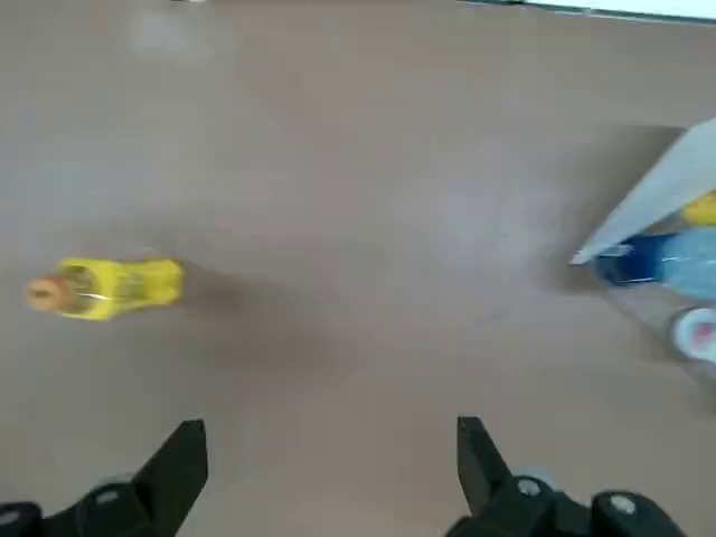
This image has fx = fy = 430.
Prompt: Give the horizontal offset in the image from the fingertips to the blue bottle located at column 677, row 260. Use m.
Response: right 0.31

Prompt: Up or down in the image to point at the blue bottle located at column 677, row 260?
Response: up

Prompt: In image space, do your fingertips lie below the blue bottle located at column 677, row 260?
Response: yes

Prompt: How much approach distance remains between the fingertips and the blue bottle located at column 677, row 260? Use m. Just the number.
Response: 0.27

